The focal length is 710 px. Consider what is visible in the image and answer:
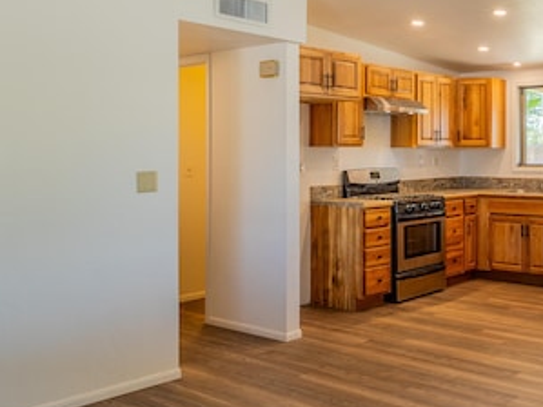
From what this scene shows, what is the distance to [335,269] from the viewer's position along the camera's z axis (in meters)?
6.26

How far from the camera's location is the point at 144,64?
13.2 feet

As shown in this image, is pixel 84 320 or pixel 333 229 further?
pixel 333 229

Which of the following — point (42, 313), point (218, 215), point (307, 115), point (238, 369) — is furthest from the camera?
point (307, 115)

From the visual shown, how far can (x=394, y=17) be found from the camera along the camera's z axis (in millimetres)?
5919

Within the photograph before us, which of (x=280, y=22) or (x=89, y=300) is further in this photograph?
(x=280, y=22)

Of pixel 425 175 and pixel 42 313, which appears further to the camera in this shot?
pixel 425 175

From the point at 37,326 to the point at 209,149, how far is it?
2.38 m

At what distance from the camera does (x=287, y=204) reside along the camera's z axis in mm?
5111

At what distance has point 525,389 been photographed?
4191 mm

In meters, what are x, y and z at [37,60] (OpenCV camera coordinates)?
(-1.19, -0.73, 3.50)

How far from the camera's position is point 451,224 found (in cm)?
755

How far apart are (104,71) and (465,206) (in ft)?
16.7

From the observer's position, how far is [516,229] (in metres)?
7.77

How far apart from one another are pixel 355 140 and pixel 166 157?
279cm

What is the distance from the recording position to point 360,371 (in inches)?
176

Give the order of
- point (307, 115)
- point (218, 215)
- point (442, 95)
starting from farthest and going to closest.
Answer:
point (442, 95), point (307, 115), point (218, 215)

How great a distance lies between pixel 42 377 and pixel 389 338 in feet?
8.83

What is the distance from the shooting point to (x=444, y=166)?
8675mm

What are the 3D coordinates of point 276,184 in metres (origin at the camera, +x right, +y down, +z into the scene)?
(0.03, -0.14, 5.12)

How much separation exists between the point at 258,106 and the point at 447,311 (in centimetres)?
258

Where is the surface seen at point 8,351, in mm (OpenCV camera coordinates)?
(-1322, 744, 3423)

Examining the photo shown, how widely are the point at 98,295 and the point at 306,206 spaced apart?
2901 mm
